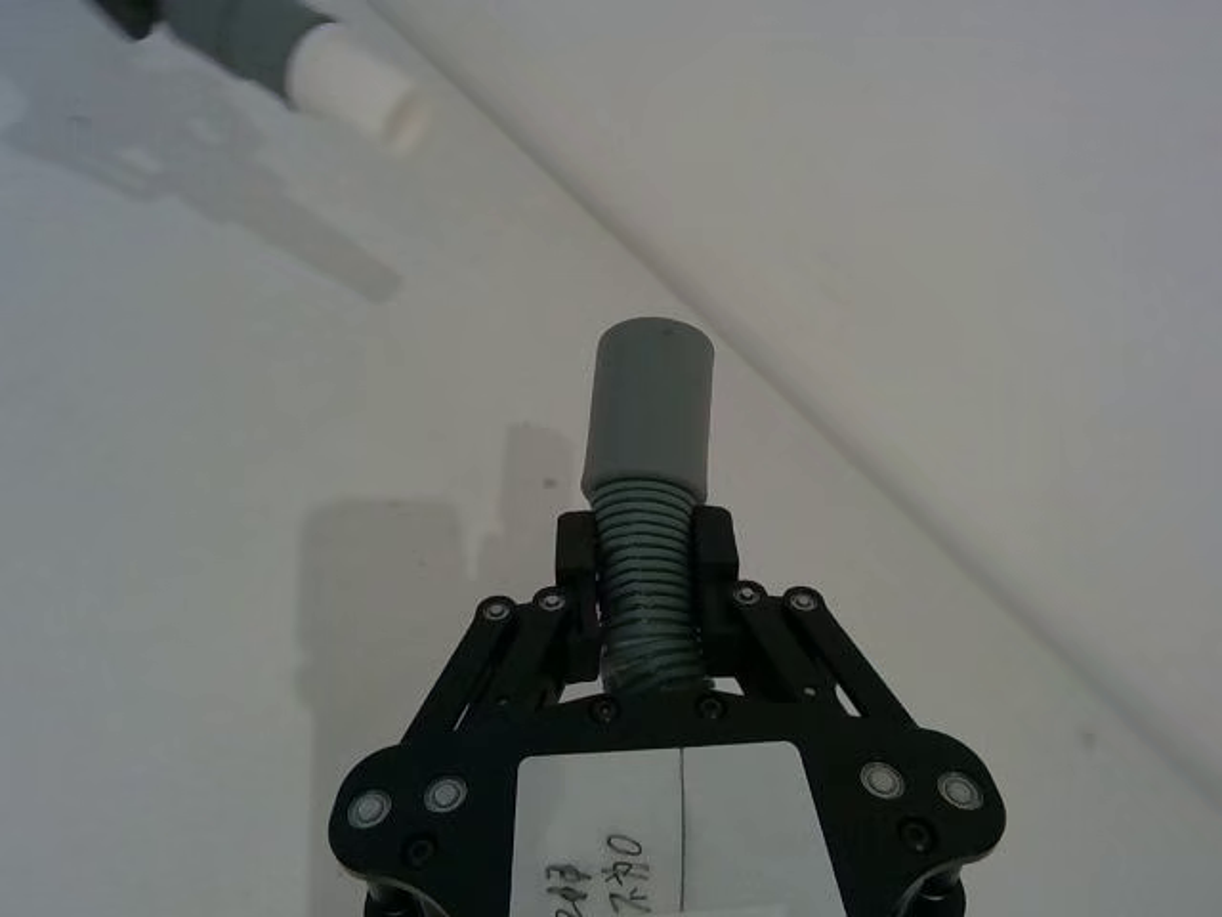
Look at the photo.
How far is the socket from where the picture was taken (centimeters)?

17.5 cm.

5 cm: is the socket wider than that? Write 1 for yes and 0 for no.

0

